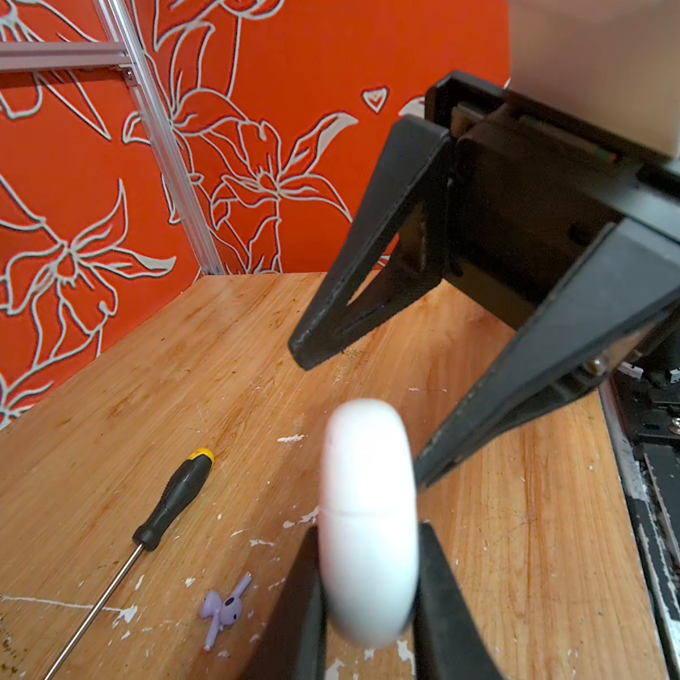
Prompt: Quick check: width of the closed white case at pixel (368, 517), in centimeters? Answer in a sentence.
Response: The physical width of the closed white case at pixel (368, 517) comes out to 2.0 centimeters.

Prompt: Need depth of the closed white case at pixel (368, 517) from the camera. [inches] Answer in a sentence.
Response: The range from the camera to the closed white case at pixel (368, 517) is 2.8 inches.

